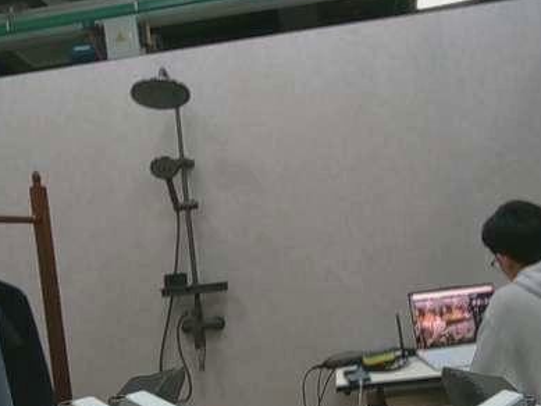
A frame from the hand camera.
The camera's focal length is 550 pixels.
| distance to the clothes rack seen at (x=47, y=292) minus distance to the garment seen at (x=27, y=346) | 1.3 feet. |
| depth at point (x=292, y=70) | 8.0 feet. |
| closer to camera (point (x=467, y=353) vs point (x=3, y=138)) | Point (x=467, y=353). |
| viewer distance to point (x=458, y=88) | 7.7 feet. |
